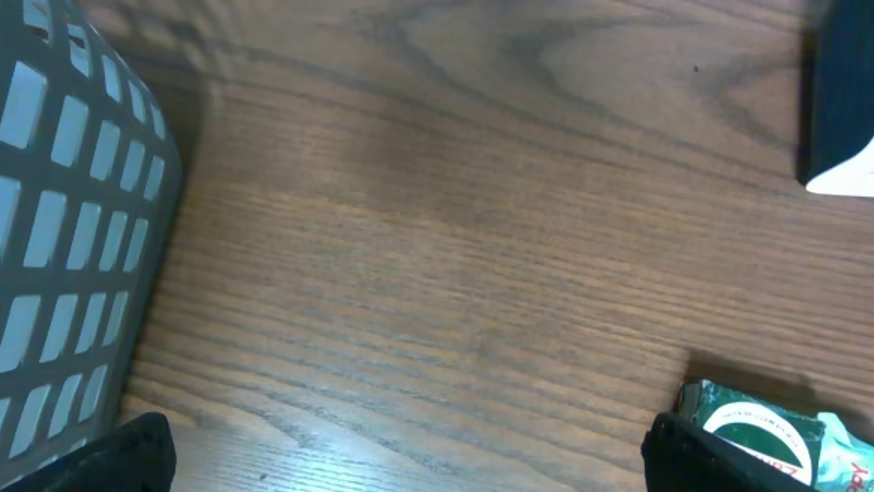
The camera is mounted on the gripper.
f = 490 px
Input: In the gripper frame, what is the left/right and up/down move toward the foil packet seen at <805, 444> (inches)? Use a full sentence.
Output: It's 8.0 inches right and 4.5 inches down in the gripper's frame.
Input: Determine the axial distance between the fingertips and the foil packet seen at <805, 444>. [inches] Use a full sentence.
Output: The remaining forward travel before the fingers are even with the foil packet seen at <805, 444> is 4.3 inches.
